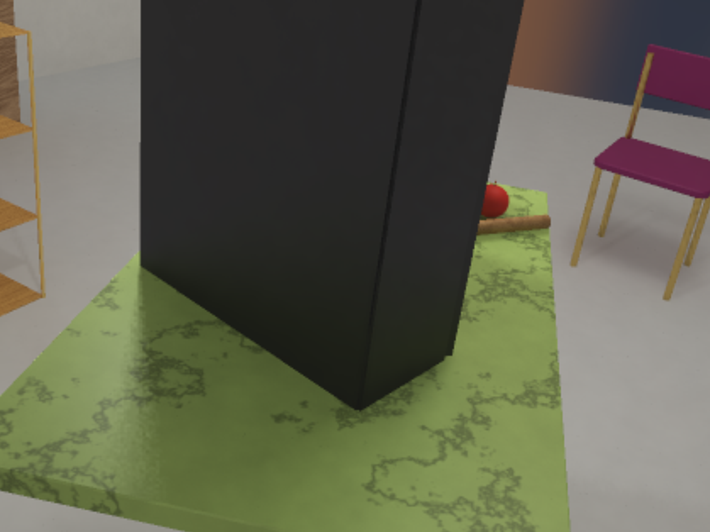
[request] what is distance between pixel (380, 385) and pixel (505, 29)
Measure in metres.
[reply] around 0.415 m
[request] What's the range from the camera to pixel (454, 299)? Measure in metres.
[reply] around 1.004 m
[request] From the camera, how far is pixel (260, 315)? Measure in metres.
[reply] around 1.013 m
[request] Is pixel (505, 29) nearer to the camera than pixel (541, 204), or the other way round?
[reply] pixel (505, 29)
